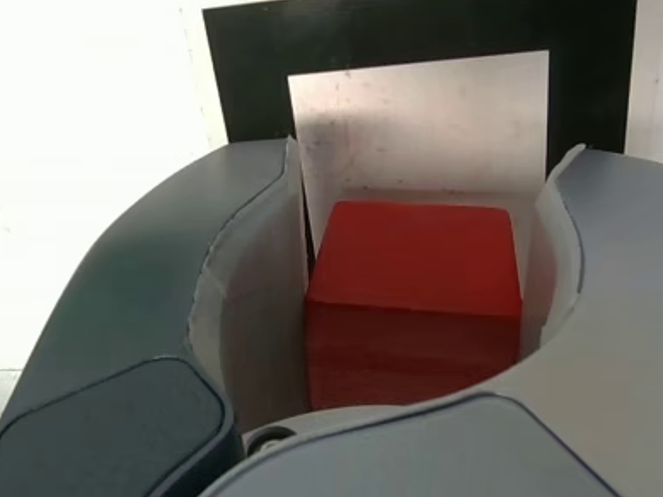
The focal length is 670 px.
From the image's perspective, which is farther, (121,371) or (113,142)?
(113,142)

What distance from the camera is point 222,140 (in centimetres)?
17.1

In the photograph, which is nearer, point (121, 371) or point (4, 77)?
point (121, 371)

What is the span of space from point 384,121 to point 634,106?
5.8cm

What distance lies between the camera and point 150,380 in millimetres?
73

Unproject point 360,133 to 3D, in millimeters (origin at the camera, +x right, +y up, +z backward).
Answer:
(7, 29, -167)

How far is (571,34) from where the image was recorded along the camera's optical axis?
0.15 metres

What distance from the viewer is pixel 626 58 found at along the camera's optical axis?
0.15m

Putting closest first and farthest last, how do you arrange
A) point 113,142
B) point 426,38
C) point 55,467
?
point 55,467 → point 426,38 → point 113,142

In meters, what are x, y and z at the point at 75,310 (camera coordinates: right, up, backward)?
(-0.032, -0.008, -0.083)

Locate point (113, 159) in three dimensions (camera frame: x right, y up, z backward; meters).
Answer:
(-0.059, 0.024, -0.177)

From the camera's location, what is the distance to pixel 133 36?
15.8cm

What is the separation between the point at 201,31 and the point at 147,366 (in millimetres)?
106

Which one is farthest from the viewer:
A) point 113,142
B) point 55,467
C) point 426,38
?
point 113,142

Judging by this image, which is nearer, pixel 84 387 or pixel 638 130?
pixel 84 387

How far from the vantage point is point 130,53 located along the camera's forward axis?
161 mm

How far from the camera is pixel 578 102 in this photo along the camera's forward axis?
158mm

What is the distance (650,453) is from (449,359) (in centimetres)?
6.6

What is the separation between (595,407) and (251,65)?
0.399 feet

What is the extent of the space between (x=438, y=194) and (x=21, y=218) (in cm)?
12.0

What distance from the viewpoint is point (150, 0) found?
0.503ft

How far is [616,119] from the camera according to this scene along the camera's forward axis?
159mm
